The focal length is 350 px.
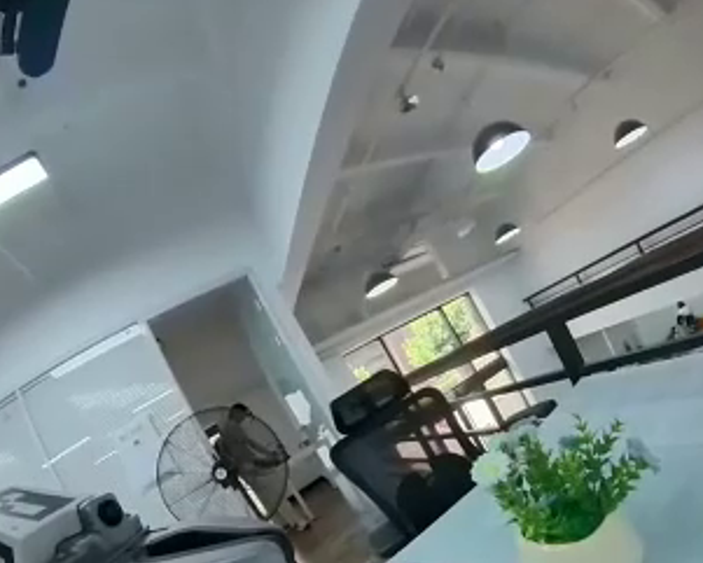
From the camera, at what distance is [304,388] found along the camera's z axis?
2.851 meters

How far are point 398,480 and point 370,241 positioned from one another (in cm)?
480.2

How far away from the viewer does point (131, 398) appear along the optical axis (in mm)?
2306

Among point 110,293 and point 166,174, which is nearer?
point 110,293

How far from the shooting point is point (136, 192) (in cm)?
304.5

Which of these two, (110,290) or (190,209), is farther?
(190,209)

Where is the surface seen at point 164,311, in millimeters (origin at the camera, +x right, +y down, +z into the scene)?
(-1442, 176, 2645)

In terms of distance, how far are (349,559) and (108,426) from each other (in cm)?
208.2

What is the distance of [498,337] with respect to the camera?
3.943 feet

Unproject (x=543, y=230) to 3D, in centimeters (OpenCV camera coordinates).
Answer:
(365.7, -116.1, 645.7)

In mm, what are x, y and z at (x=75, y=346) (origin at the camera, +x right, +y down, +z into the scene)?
(-2099, 362, 2372)

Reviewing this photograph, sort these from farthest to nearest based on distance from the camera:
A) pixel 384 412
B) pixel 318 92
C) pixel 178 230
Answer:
1. pixel 178 230
2. pixel 318 92
3. pixel 384 412

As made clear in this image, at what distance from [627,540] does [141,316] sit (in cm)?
302.2

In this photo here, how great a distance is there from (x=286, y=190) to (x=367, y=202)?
2969 mm

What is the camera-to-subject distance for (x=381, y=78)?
3234 millimetres

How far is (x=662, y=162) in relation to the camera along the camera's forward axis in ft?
14.035

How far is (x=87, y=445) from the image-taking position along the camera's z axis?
208.5 cm

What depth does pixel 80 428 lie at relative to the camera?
2.126m

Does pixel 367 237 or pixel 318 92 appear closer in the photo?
pixel 318 92

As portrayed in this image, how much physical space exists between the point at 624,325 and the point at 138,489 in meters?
6.394

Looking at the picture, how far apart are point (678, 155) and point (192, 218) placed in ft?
20.431

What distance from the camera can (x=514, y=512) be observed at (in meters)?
0.258

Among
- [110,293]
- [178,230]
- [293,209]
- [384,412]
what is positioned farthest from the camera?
[178,230]
